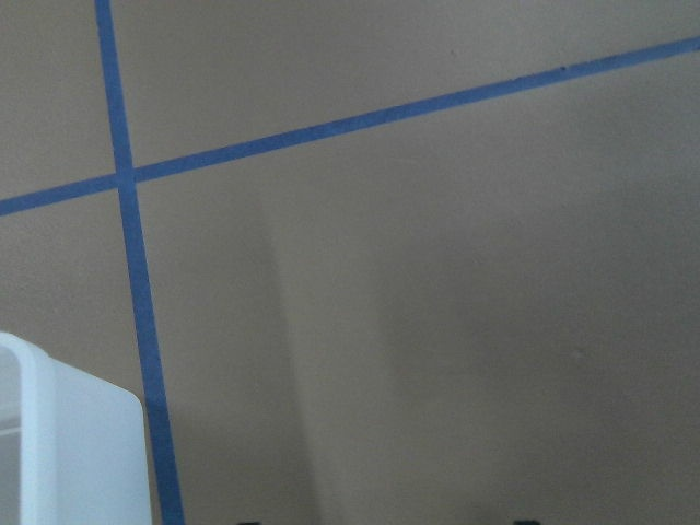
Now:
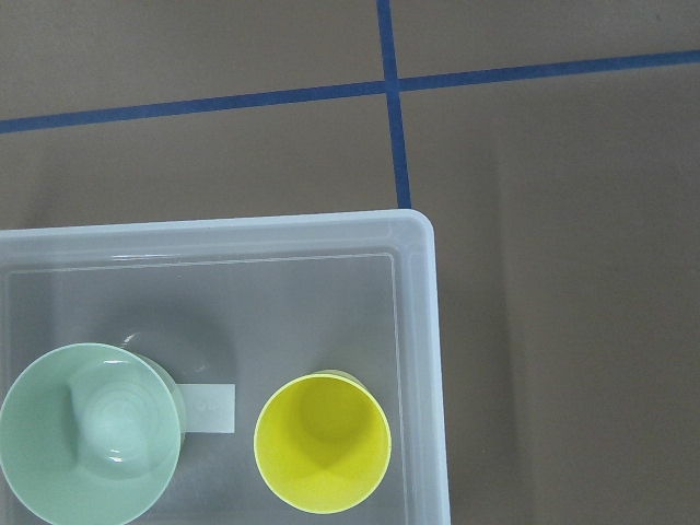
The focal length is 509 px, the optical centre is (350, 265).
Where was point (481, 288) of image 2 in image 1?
[269, 438]
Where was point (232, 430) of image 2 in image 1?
out of view
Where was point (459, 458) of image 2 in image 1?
out of view
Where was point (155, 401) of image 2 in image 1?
out of view
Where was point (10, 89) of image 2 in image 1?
out of view
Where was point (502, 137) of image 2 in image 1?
[278, 218]
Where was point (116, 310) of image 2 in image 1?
out of view
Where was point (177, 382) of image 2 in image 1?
out of view
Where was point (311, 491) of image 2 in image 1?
out of view
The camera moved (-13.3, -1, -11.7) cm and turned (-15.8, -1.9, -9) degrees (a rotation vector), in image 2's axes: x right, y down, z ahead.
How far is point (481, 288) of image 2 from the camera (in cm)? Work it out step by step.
Same point in image 1: (269, 438)
Lens distortion: small
Without the rotation = (269, 438) rotated by (15.8, 1.9, 9) degrees = (276, 279)
Parallax in x = 276 - 481 = -205 px
Pixels from centre = 276 - 350 = -74 px
Depth = (focal length · move right - pixels from centre · move ahead) / parallax = (509 · (-13.3) - (-74) · (-11.7)) / (-205) = (-6769.7 - 865.8) / (-205) = -7635.5 / (-205) = 37.2 cm
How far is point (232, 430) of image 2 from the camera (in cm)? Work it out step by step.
Same point in image 1: out of view, so can't triangulate
Depth by eye ≈ 36.6 cm
